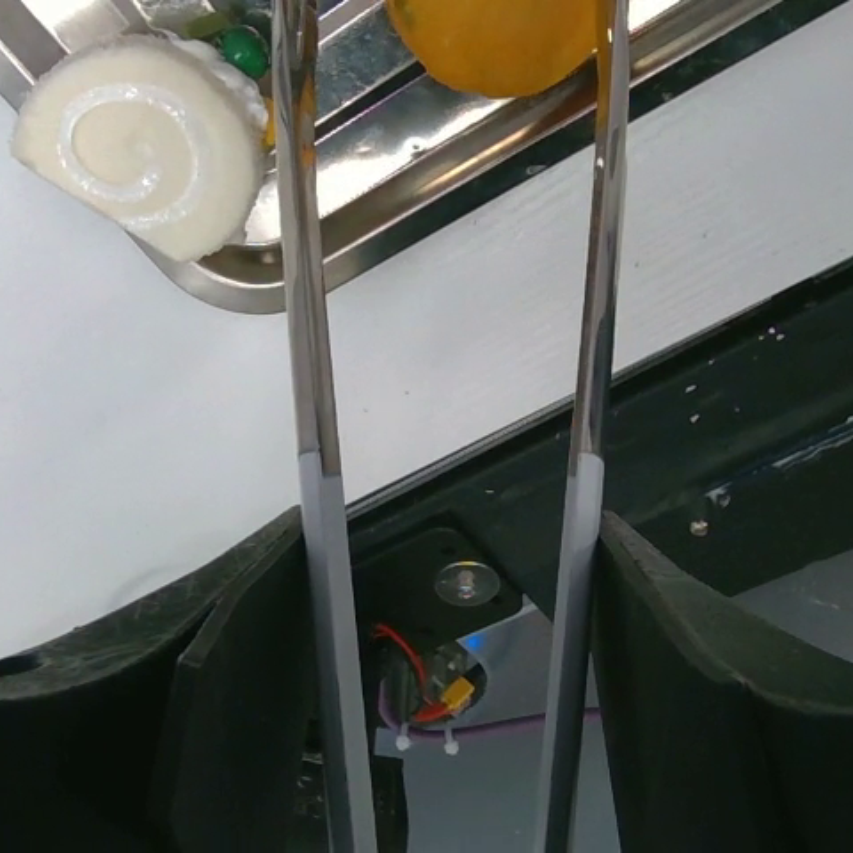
[request] If the robot's leftward approach in the camera view was meant to end in line with the white sweet @ 141,116, which error did it make, overshot or stopped short?
[reply] stopped short
[request] Poking the white sweet @ 141,116 so it moves away from the image's vertical centre line: right or left side?
[reply] right
